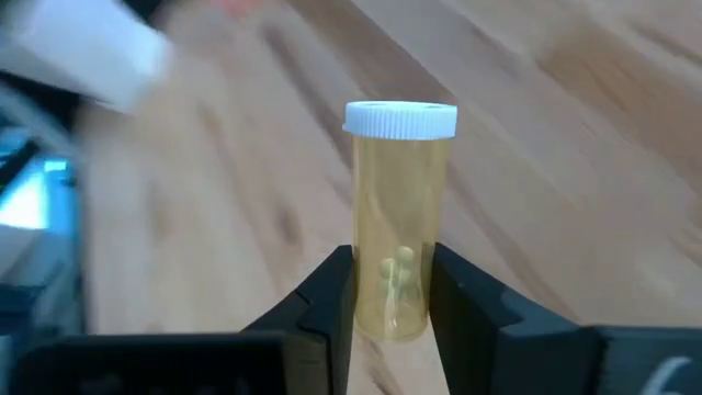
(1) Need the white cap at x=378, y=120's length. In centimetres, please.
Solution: 2.6
